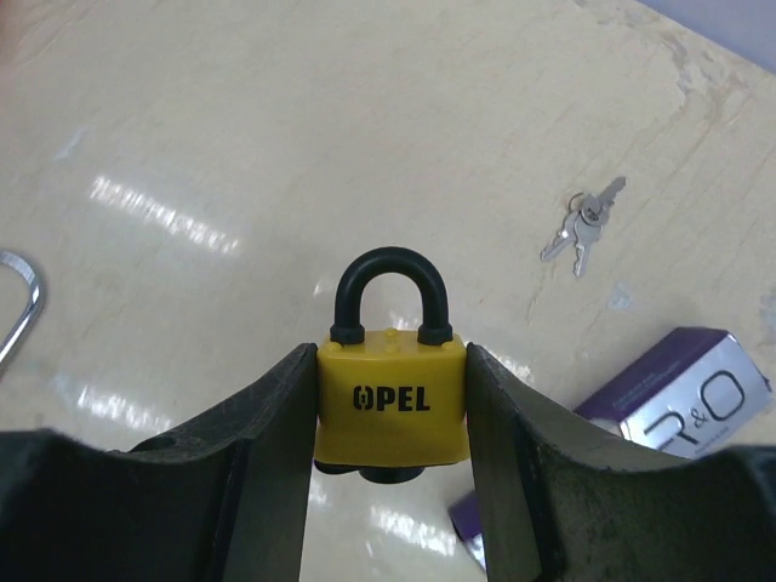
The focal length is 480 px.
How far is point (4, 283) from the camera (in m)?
0.257
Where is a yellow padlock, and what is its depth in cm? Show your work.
Location: (392, 412)
Endpoints: (392, 247), (392, 481)
Span in the image = 481 - 247 = 234 px
True span ≈ 6.8 cm
Distance from the camera = focal length × true span / span in the image = 480 × 6.8 / 234 = 13.9 cm
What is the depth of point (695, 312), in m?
0.303
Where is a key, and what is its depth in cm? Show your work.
Location: (566, 235)
Endpoints: (548, 261), (576, 221)
Span in the image = √((576 - 548)² + (261 - 221)²) = 49 px
True span ≈ 3.1 cm
Distance from the camera = focal length × true span / span in the image = 480 × 3.1 / 49 = 30.4 cm
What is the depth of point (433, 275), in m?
0.139
